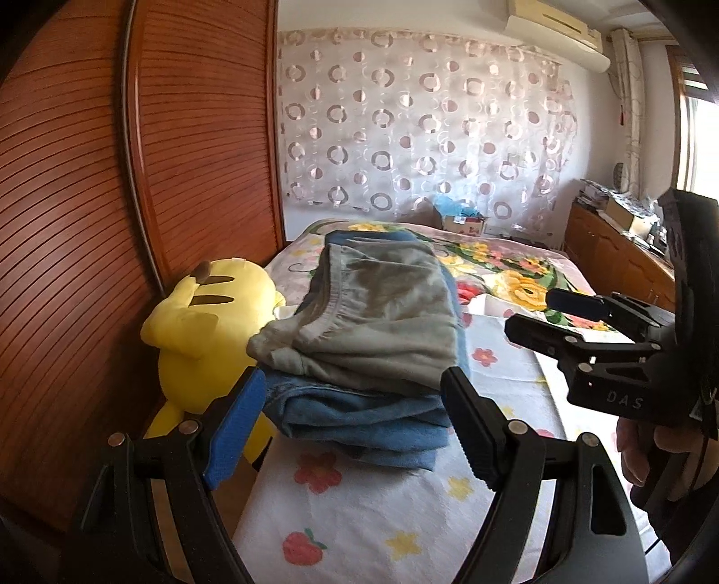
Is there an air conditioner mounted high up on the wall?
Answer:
Yes, near the top right.
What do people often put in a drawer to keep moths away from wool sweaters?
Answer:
Cedar blocks or lavender sachets
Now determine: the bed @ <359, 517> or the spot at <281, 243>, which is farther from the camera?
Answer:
It's the spot at <281, 243>.
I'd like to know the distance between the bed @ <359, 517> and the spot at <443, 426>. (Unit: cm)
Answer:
Around 9.5 cm.
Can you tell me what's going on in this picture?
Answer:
A black two-jawed gripper is positioned around a stack of folded clothes in a bedroom, with a yellow plush toy beside it and a hand holding another black device on the right.
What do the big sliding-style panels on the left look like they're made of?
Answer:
They appear to be made of reddish-brown wood or a wood-look material.
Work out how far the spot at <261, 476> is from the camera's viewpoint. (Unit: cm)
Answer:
The depth is 19.4 cm.
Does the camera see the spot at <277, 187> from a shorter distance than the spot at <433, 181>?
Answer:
Yes.
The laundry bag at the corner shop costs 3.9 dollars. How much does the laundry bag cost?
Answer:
3.9 dollars
